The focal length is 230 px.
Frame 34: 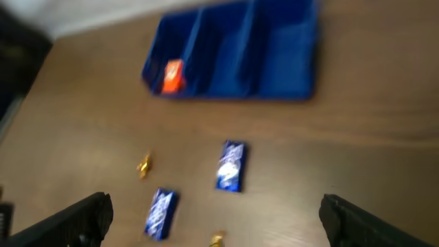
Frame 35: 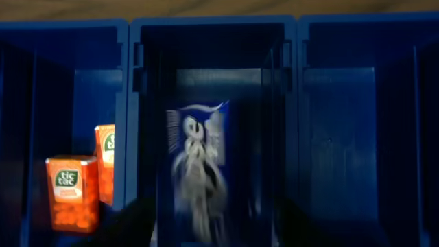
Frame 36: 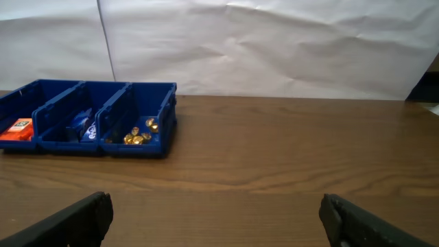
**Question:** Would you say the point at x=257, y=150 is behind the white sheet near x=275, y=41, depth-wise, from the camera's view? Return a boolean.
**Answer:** false

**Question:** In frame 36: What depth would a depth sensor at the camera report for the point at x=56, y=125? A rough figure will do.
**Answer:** about 15 inches

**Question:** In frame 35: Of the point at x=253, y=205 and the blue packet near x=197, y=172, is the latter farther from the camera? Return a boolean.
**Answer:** false

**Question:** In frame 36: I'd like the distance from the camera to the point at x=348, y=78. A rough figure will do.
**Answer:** about 23 inches

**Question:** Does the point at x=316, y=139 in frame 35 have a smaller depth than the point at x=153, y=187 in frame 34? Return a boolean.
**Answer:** true

